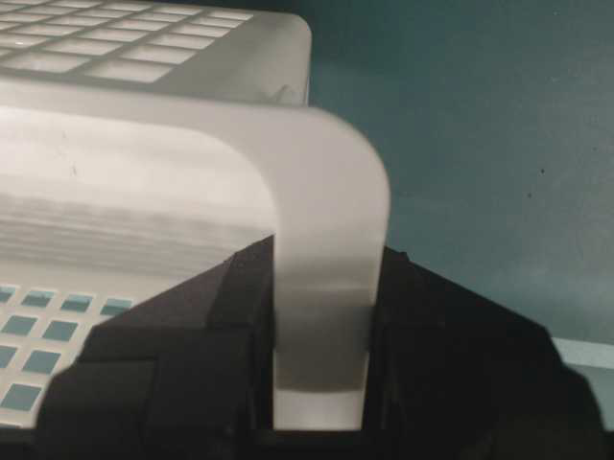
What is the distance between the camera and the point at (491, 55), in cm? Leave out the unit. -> 19.5
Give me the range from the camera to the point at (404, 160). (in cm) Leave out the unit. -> 21.6
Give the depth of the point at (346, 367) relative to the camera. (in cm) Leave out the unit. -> 12.5
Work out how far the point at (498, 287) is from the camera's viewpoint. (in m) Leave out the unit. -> 0.239
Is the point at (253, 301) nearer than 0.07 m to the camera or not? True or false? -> False
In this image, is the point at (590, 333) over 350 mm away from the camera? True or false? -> False
